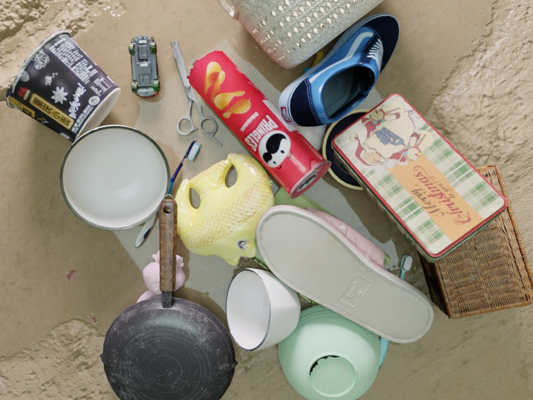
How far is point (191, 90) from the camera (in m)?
0.797
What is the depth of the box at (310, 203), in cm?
78.3
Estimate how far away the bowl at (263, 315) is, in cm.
76.0
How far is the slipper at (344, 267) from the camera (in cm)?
73.1
